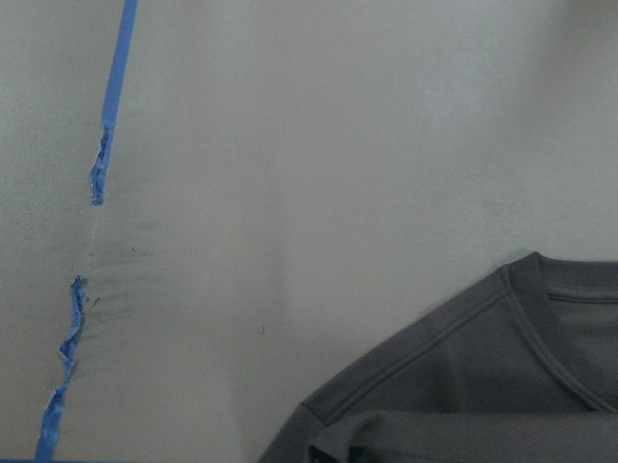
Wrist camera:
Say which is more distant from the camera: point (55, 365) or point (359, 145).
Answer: Point (359, 145)
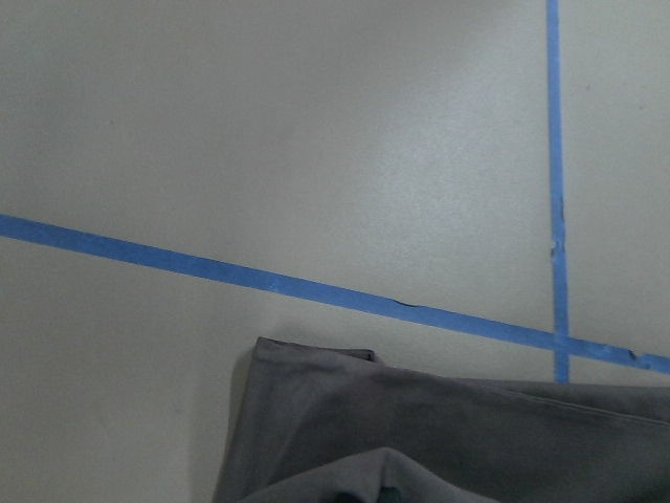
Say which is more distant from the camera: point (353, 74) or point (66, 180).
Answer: Point (353, 74)
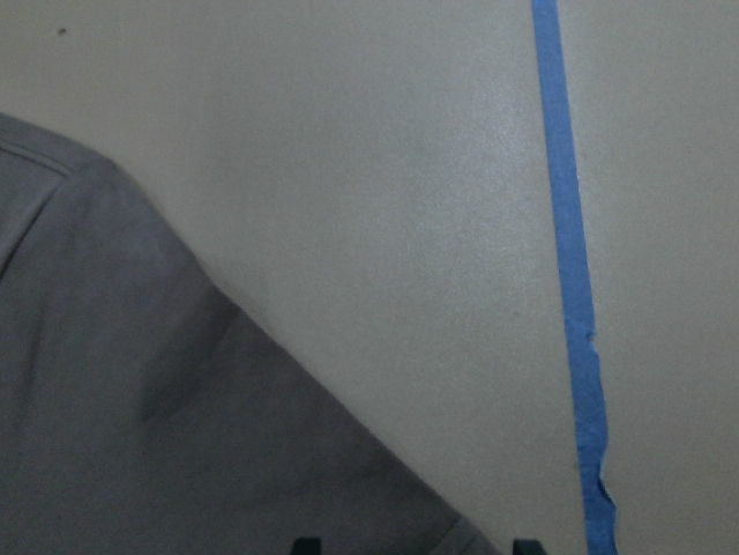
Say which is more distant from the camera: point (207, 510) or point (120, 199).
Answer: Point (120, 199)
